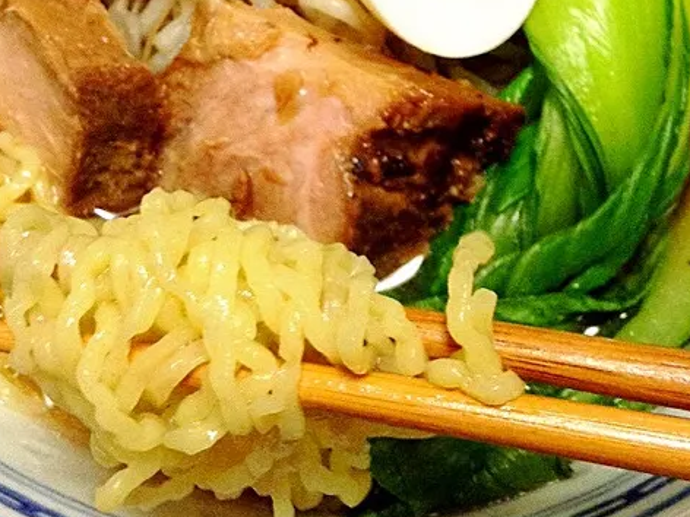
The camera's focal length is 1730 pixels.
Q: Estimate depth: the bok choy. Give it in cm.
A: around 28.9 cm
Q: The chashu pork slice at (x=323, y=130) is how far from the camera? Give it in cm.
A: around 28.0 cm
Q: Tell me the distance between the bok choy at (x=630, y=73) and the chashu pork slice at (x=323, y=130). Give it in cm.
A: around 5.3 cm
